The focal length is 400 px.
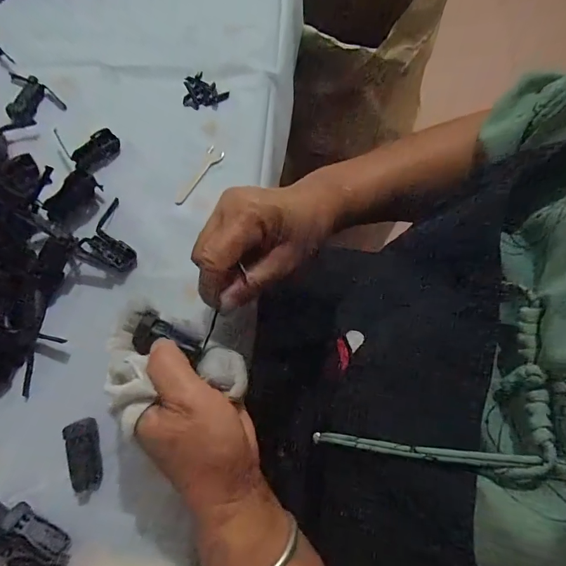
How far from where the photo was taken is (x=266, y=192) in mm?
260

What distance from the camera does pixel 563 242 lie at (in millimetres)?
184

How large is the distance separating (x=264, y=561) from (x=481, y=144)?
310mm

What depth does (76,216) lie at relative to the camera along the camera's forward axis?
1.192 ft

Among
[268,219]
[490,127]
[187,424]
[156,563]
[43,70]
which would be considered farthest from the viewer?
[43,70]

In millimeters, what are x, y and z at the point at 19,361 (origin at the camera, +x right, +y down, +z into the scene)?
(-214, 63, 322)

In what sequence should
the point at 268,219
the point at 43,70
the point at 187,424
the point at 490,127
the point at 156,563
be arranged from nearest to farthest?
the point at 187,424 < the point at 268,219 < the point at 156,563 < the point at 490,127 < the point at 43,70

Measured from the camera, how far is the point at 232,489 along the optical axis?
0.704 feet

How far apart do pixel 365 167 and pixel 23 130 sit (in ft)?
1.117

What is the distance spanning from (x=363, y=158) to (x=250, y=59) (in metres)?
0.194

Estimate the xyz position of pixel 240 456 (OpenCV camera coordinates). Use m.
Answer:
(-0.024, 0.097, 0.223)

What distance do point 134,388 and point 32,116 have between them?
333 millimetres

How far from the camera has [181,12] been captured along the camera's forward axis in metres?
0.462

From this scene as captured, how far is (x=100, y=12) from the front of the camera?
0.463 meters

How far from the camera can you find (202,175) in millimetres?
378

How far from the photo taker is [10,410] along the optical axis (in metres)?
0.312

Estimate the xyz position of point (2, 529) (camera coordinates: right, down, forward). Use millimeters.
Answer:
(-189, 166, 267)

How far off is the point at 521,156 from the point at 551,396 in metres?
0.173

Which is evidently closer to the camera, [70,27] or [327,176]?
[327,176]

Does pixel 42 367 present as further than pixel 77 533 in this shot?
Yes

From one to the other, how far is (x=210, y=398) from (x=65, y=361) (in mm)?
170

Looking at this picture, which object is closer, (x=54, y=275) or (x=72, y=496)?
(x=72, y=496)

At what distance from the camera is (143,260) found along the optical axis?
35.0 centimetres
